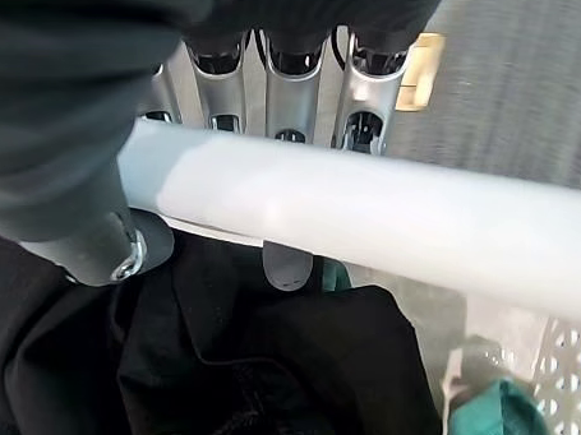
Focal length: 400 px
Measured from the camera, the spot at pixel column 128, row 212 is 83 millimeters away.
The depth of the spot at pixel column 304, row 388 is 135 millimeters.
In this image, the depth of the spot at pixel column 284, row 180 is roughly 84 millimeters.
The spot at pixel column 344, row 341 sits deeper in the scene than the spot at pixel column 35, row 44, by 109 millimeters.
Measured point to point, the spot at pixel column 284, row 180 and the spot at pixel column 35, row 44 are 50 millimeters apart.
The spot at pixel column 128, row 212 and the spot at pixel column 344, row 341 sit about 99 millimeters from each other.
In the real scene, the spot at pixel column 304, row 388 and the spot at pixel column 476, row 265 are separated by 79 millimeters, point to point.
